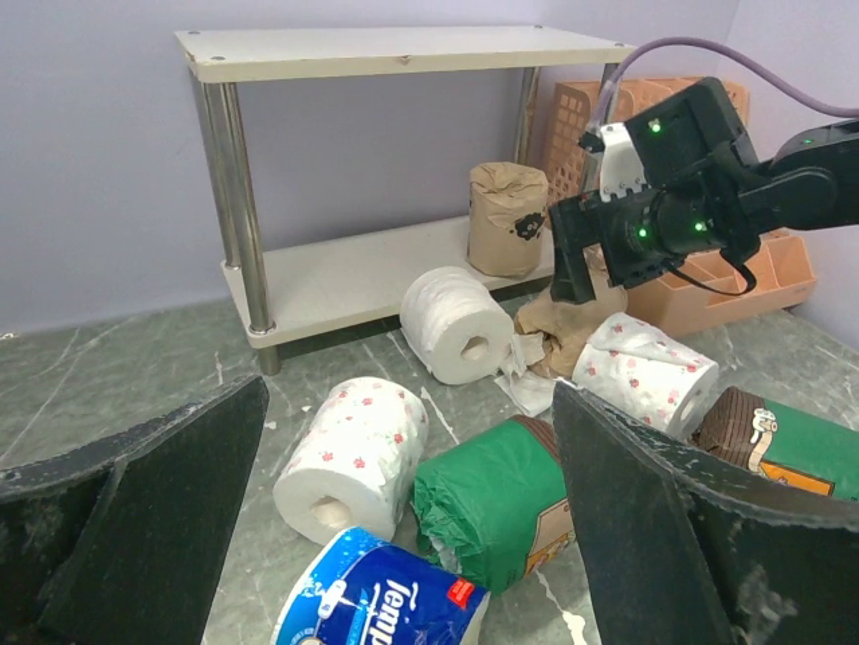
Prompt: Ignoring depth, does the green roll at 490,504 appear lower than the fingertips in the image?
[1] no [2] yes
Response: [2]

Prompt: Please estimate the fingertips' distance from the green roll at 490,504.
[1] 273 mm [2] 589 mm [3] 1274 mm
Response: [1]

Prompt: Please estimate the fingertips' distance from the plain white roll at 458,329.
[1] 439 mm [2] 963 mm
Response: [1]

